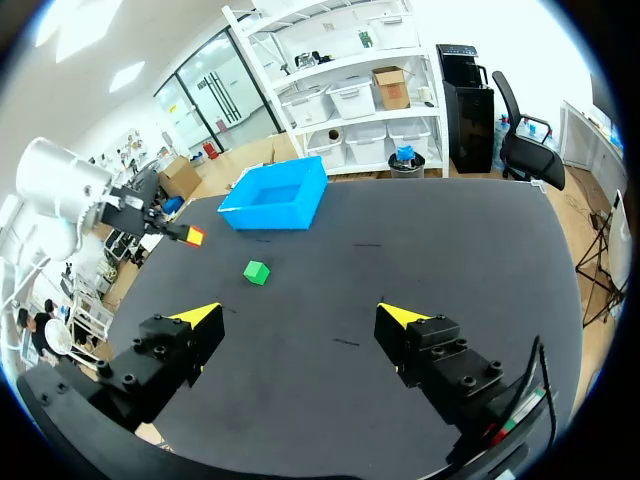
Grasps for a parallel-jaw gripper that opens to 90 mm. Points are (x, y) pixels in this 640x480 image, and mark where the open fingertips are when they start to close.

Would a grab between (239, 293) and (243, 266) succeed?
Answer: No

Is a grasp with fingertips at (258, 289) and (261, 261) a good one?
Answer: Yes

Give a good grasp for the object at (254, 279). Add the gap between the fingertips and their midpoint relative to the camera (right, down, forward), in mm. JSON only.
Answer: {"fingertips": [[249, 290], [267, 260]], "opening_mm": 67, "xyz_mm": [-90, 76, 374]}

